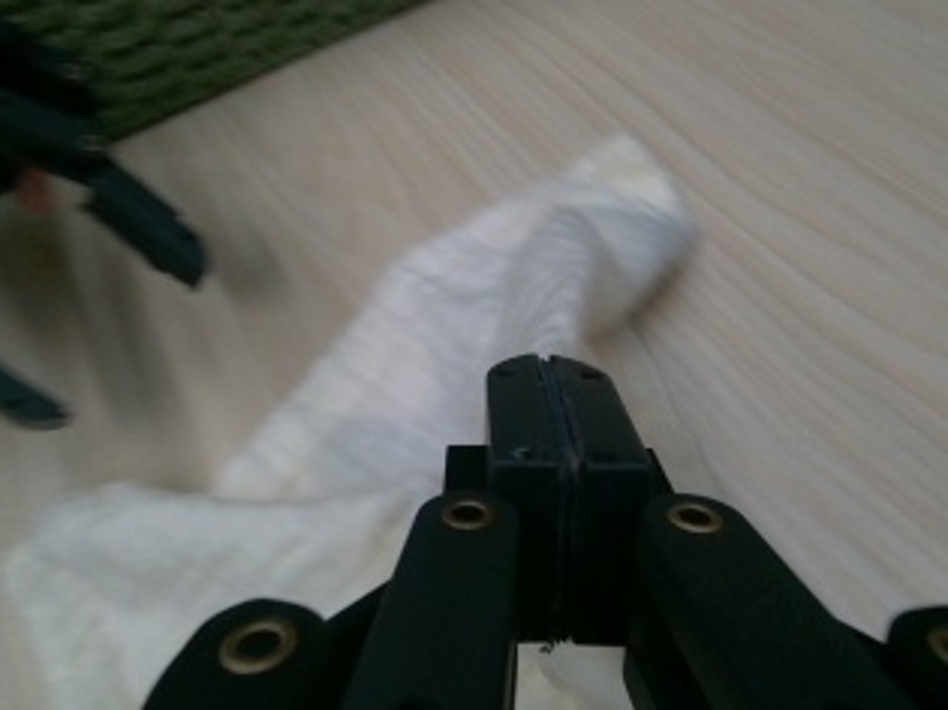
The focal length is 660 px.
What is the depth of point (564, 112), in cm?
25.6
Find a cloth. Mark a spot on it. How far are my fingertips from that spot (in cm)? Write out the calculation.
Where the fingertips would meet: at (528, 411), depth ≈ 11.2 cm
Cloth: at (139, 558), depth ≈ 18.1 cm
Forward = object depth - fingertip depth = 18.1 - 11.2 = 6.9 cm
Right of the fingertips ≈ -10.3 cm
Down from the fingertips ≈ 4.6 cm
Distance = sqrt(forward^2 + right^2 + down^2) = sqrt(6.9^2 + (-10.3)^2 + 4.6^2) = 13.2 cm
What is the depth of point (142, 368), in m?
0.223
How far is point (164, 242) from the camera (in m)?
0.190
